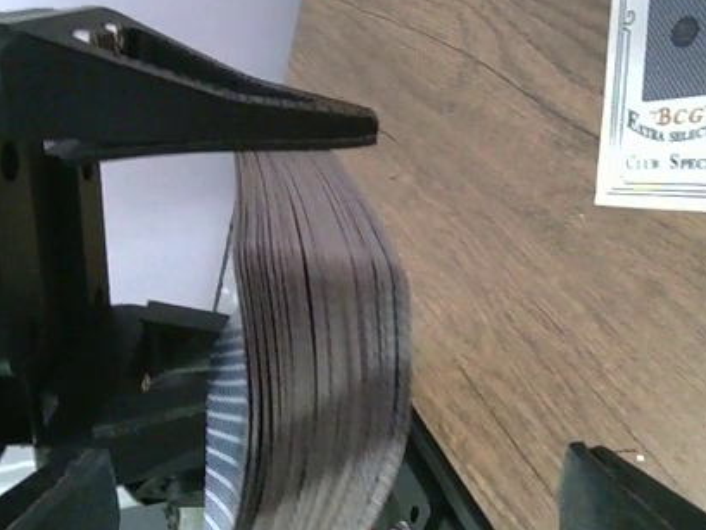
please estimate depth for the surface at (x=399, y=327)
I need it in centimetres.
Estimated at 9.5 cm.
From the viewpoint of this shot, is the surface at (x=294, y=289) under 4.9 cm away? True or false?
false
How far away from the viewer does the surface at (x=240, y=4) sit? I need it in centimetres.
Approximately 56.6 cm.
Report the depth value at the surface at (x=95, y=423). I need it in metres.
About 0.156 m from the camera.
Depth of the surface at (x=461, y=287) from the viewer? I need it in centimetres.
The surface at (x=461, y=287) sits about 34.6 cm away.
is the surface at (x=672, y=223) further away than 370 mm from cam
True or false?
false
